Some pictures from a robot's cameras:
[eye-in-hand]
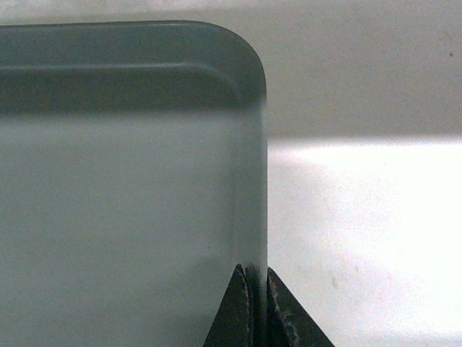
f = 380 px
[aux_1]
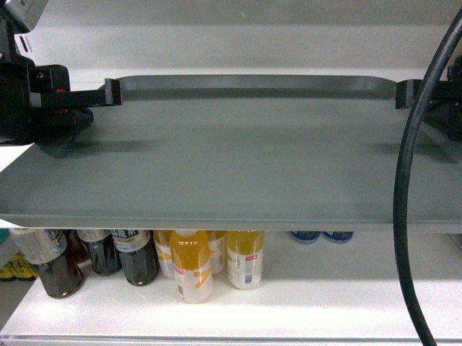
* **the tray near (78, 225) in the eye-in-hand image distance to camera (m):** 0.117
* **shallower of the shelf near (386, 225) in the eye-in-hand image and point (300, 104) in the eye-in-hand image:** shelf near (386, 225) in the eye-in-hand image
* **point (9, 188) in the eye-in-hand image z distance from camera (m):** 0.124
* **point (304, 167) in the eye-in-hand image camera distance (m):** 0.222
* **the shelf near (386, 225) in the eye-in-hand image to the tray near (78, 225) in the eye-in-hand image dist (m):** 0.155
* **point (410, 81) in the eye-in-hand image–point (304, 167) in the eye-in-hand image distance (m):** 0.105
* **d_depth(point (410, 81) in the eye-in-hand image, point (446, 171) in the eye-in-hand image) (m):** 0.043
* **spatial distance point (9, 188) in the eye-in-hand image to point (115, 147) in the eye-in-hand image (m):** 0.039
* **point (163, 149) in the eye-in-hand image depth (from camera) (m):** 0.129
